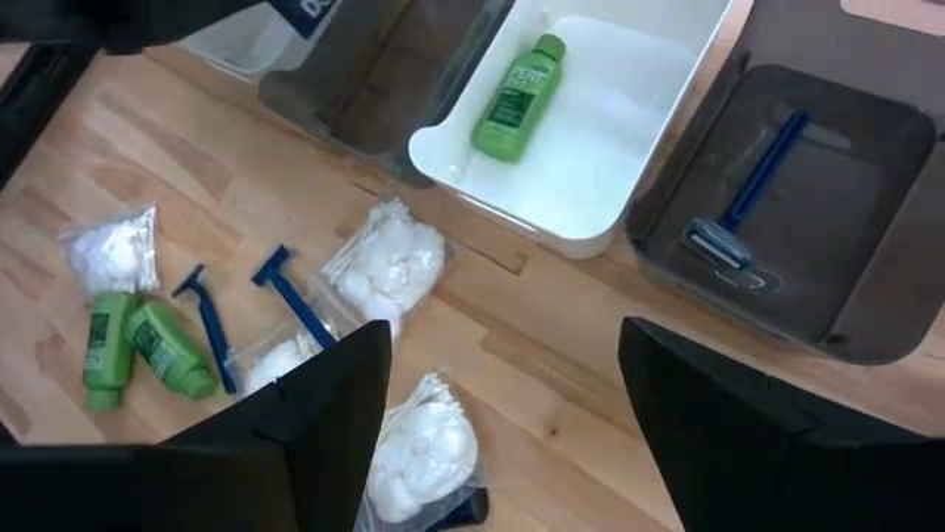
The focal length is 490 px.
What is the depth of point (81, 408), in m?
0.432
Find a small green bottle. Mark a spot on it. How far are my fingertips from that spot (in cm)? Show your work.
Where the fingertips would meet: pixel (517, 345), depth ≈ 10.9 cm
Small green bottle: pixel (107, 371), depth ≈ 40.4 cm
Forward = object depth - fingertip depth = 40.4 - 10.9 = 29.5 cm
Right of the fingertips ≈ -31.7 cm
Down from the fingertips ≈ 7.3 cm
Distance = √(forward² + right² + down²) = √(29.5² + (-31.7)² + 7.3²) = 43.9 cm
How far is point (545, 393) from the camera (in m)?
0.325
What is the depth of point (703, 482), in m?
0.082
